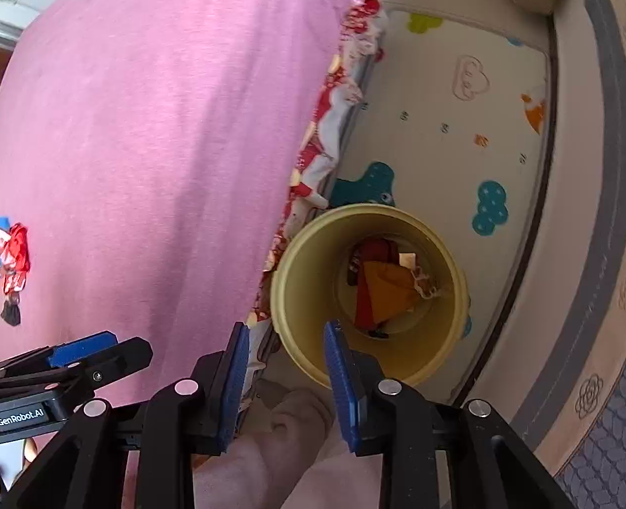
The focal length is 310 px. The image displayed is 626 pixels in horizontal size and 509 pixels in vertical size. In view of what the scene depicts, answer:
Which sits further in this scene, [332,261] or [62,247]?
[332,261]

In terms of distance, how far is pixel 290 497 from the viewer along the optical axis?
0.993 feet

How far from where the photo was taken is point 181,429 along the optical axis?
64mm

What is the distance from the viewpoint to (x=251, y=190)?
36.0 cm

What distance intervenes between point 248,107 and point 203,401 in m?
0.305

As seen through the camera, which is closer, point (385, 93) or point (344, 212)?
point (344, 212)

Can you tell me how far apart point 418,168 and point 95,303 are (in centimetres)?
65.8

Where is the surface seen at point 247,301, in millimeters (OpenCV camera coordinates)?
(-95, 69, 436)

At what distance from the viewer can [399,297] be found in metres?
0.603

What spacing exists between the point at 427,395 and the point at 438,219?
1.335 ft

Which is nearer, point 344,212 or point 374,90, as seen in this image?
point 344,212

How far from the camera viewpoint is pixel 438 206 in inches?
24.98

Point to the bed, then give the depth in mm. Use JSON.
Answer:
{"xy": [160, 118], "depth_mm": 251}

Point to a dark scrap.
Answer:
(11, 313)

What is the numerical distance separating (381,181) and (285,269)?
34.9cm

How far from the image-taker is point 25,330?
432 millimetres

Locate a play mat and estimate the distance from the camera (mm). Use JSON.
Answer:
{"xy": [435, 118], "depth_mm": 629}

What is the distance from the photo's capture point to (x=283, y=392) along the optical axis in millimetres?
736

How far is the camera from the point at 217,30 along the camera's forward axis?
23.6cm

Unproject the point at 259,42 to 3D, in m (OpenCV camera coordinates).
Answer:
(-0.052, -0.230, 0.271)
